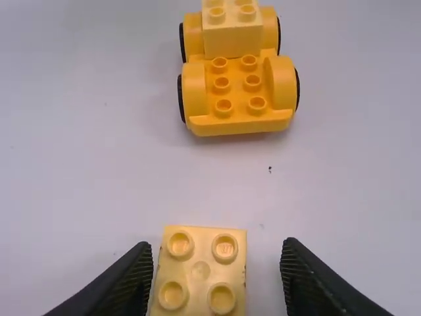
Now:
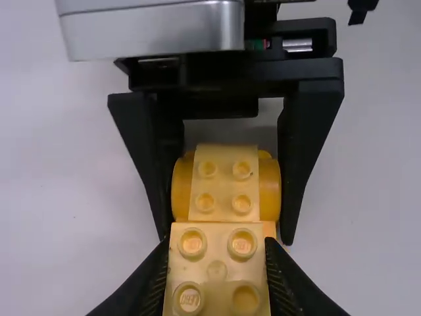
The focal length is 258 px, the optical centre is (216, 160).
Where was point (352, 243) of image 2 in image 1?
[331, 50]
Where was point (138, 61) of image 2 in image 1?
moved
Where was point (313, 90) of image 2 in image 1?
out of view
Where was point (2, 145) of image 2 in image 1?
[39, 11]
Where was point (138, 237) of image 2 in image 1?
[160, 54]
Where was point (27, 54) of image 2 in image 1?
out of view
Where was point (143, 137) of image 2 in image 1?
out of view
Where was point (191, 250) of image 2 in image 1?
moved
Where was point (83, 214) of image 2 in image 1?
[113, 44]
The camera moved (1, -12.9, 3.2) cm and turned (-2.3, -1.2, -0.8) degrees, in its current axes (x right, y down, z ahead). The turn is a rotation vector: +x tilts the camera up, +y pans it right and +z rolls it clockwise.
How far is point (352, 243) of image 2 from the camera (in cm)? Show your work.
Match in image 1: (331, 50)
Lens distortion: small
With the camera's turn undone = (331, 50) rotated by (2.3, 1.2, 0.8) degrees = (341, 38)
Parallax in y = 38 - 243 = -205 px
Pixels from centre = 38 - 160 = -122 px
Depth = (focal length × move down - pixels from centre × move ahead) / parallax = (258 × (-12.9) - (-122) × 3.2) / (-205) = (-3328.2 - (-390.4)) / (-205) = -2937.8 / (-205) = 14.3 cm
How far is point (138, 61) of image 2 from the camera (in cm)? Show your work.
Match in image 1: it moved, so can't triangulate
Depth by eye ≈ 11.0 cm
